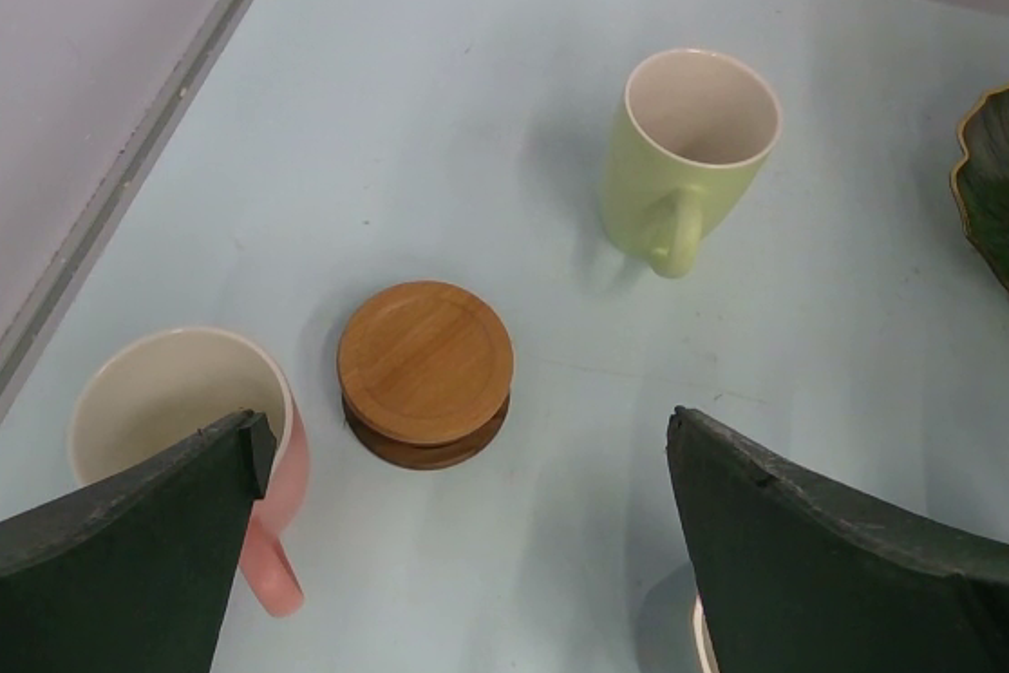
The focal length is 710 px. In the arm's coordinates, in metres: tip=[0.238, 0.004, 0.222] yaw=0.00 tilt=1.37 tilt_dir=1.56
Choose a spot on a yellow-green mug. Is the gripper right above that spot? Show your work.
Yellow-green mug: at (700, 116)
Where the gripper would land: (447, 597)
Offset right in the image ≈ 0.138 m
Offset up in the image ≈ 0.242 m
Image right, in the arm's axes = (cos(yaw), sin(yaw)) = (cos(0.00), sin(0.00)) = (1.000, 0.000)
Image up, in the arm's axes = (-sin(yaw), cos(yaw)) = (0.000, 1.000)
Move = offset right × image right + offset up × image up = 0.138 × (1.000, 0.000) + 0.242 × (0.000, 1.000) = (0.138, 0.242) m
Target = tip + move = (0.238, 0.004) + (0.138, 0.242) = (0.376, 0.246) m
Distance to move = √(0.138² + 0.242²) = 0.279 m
Lined up (within 0.02 m)? 0.279 ≥ 0.02, so no
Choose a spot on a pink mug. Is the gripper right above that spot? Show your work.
Pink mug: at (172, 382)
Where the gripper would land: (447, 597)
Offset right in the image ≈ -0.117 m
Offset up in the image ≈ 0.073 m
Image right, in the arm's axes = (cos(yaw), sin(yaw)) = (cos(0.00), sin(0.00)) = (1.000, 0.000)
Image up, in the arm's axes = (-sin(yaw), cos(yaw)) = (0.000, 1.000)
Move = offset right × image right + offset up × image up = -0.117 × (1.000, 0.000) + 0.073 × (0.000, 1.000) = (-0.117, 0.073) m
Target = tip + move = (0.238, 0.004) + (-0.117, 0.073) = (0.121, 0.077) m
Distance to move = √((-0.117)² + 0.073²) = 0.138 m
Lined up (within 0.02 m)? 0.138 ≥ 0.02, so no
